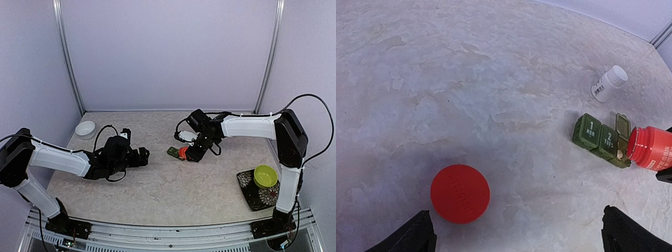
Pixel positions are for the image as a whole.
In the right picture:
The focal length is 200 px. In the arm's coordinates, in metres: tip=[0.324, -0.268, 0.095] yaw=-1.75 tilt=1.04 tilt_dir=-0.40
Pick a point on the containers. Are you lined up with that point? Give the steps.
Containers: pixel (596, 136)
Spot straight below the gripper: (485, 226)
Error right in the image ≈ 0.125 m
Error up in the image ≈ 0.098 m
Image right, in the arm's axes = (cos(yaw), sin(yaw)) = (cos(-1.75), sin(-1.75)) = (-0.178, -0.984)
Image up, in the arm's axes = (-sin(yaw), cos(yaw)) = (0.984, -0.178)
Move = error right * image right + error up * image up = 0.125 * (-0.178, -0.984) + 0.098 * (0.984, -0.178) = (0.074, -0.140) m
Goal = tip + move = (0.324, -0.268) + (0.074, -0.140) = (0.398, -0.408) m
Length of the move = sqrt(0.074^2 + (-0.140)^2) = 0.158 m
Lined up (within 0.02 m)? 0.158 >= 0.02, so no
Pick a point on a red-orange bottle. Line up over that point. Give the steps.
Red-orange bottle: pixel (661, 149)
Spot straight below the gripper: (485, 226)
Error right in the image ≈ 0.177 m
Error up in the image ≈ 0.061 m
Image right, in the arm's axes = (cos(yaw), sin(yaw)) = (cos(-1.75), sin(-1.75)) = (-0.178, -0.984)
Image up, in the arm's axes = (-sin(yaw), cos(yaw)) = (0.984, -0.178)
Move = error right * image right + error up * image up = 0.177 * (-0.178, -0.984) + 0.061 * (0.984, -0.178) = (0.029, -0.185) m
Goal = tip + move = (0.324, -0.268) + (0.029, -0.185) = (0.353, -0.453) m
Length of the move = sqrt(0.029^2 + (-0.185)^2) = 0.187 m
Lined up already (within 0.02 m)? 0.187 >= 0.02, so no
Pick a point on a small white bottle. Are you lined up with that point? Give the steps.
Small white bottle: pixel (609, 84)
Spot straight below the gripper: (485, 226)
Error right in the image ≈ 0.164 m
Error up in the image ≈ 0.179 m
Image right, in the arm's axes = (cos(yaw), sin(yaw)) = (cos(-1.75), sin(-1.75)) = (-0.178, -0.984)
Image up, in the arm's axes = (-sin(yaw), cos(yaw)) = (0.984, -0.178)
Move = error right * image right + error up * image up = 0.164 * (-0.178, -0.984) + 0.179 * (0.984, -0.178) = (0.147, -0.193) m
Goal = tip + move = (0.324, -0.268) + (0.147, -0.193) = (0.471, -0.461) m
Length of the move = sqrt(0.147^2 + (-0.193)^2) = 0.243 m
Lined up (within 0.02 m)? 0.243 >= 0.02, so no
